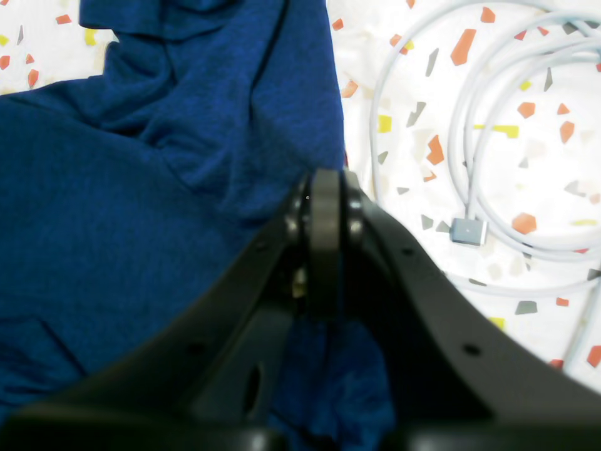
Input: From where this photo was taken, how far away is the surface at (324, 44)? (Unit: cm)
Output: Roughly 18.4 cm from the viewpoint.
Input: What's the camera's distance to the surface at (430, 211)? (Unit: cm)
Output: I'd estimate 18.5 cm.
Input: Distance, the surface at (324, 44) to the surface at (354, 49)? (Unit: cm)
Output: That's roughly 1.8 cm.
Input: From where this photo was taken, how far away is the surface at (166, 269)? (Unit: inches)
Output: The depth is 8.1 in.
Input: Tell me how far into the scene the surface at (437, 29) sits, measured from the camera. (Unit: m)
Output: I'd say 0.183 m.
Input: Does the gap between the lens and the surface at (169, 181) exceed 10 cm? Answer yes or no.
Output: yes
